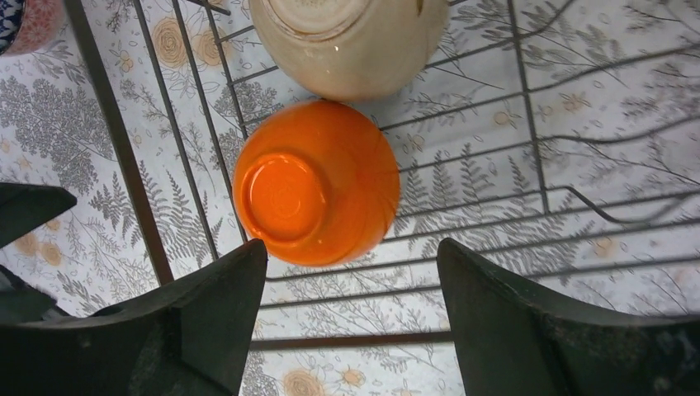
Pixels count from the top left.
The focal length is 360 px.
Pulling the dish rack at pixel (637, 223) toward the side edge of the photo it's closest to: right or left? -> right
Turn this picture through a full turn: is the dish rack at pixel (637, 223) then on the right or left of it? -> right
